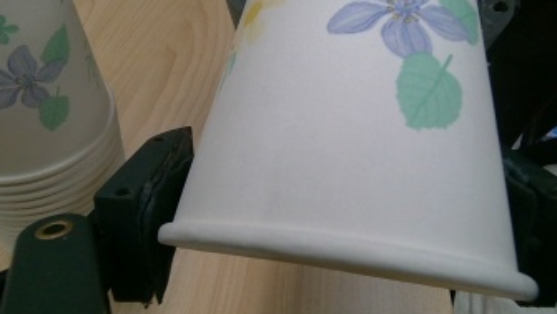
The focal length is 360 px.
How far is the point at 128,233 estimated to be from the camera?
72 millimetres

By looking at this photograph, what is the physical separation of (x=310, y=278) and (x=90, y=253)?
0.19 meters

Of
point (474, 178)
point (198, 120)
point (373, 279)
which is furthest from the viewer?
point (198, 120)

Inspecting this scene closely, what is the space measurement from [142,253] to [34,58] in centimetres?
8.1

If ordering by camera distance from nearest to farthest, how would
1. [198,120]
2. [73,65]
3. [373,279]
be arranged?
[73,65] < [373,279] < [198,120]

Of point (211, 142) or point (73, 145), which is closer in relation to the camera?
point (211, 142)

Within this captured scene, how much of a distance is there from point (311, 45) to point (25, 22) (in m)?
0.09

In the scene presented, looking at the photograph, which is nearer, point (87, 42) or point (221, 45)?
point (87, 42)

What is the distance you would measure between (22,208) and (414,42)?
6.38 inches

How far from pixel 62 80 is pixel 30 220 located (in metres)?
0.07

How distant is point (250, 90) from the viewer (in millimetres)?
67

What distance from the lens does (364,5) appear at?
0.215 feet

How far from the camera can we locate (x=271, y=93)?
6.4 cm

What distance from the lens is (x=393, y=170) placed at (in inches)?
2.20

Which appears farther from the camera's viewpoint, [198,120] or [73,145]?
[198,120]

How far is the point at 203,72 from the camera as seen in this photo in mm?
331

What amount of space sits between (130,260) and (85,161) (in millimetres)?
95

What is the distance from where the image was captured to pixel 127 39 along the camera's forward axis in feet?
1.12

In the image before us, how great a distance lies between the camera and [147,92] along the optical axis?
304mm

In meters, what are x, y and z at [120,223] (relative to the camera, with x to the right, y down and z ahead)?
(-0.031, 0.013, 0.071)

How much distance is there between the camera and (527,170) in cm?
8.0

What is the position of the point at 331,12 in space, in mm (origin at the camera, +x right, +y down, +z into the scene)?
(10, -27, 66)

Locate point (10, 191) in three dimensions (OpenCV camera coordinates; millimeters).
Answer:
(-103, 13, 140)
